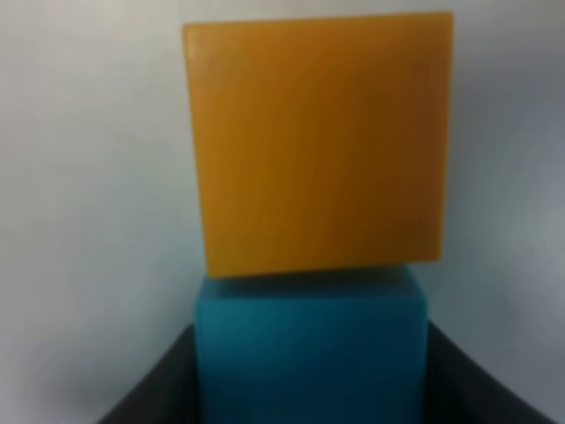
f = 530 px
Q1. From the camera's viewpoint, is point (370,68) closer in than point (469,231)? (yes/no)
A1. Yes

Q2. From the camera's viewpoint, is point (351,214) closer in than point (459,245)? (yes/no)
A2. Yes

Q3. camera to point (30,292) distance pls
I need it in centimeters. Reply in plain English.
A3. Depth: 13.6 cm.

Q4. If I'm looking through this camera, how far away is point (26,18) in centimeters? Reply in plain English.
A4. About 12.6 cm from the camera.

